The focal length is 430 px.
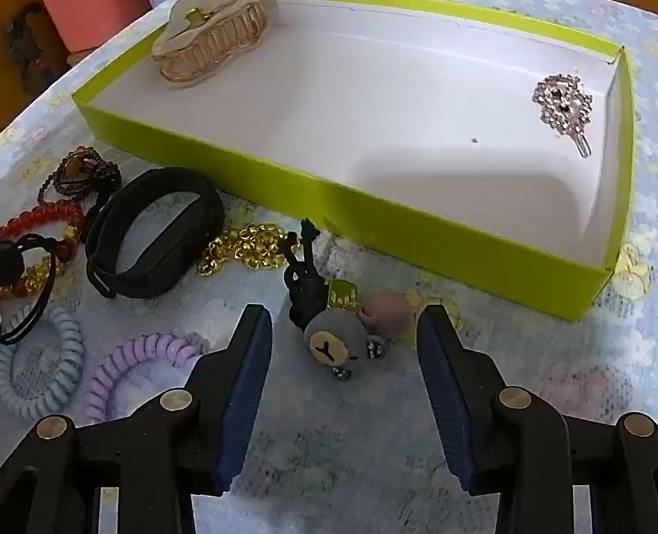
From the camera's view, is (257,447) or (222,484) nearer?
(222,484)

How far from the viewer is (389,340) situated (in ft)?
0.447

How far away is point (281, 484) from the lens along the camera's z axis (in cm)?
11.8

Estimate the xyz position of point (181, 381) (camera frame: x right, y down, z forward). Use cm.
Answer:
(-5.1, 4.1, 14.0)

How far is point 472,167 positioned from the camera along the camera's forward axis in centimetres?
17.2

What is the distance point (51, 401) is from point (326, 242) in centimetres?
12.6

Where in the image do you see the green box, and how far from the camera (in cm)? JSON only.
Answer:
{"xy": [414, 231], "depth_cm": 13.5}

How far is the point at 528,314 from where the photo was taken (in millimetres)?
135

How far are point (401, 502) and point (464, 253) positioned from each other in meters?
0.079

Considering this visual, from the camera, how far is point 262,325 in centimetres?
10.5

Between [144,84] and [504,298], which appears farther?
[144,84]

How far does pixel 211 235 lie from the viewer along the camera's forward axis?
168mm

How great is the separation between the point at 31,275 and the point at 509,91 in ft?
0.849

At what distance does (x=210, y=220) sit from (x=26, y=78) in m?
0.860

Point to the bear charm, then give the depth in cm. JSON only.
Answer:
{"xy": [337, 346], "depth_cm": 12.2}

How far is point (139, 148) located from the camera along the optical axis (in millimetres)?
199

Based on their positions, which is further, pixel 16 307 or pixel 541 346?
pixel 16 307

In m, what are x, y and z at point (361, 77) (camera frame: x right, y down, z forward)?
(0.017, -0.104, 0.220)

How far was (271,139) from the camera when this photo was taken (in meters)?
0.201
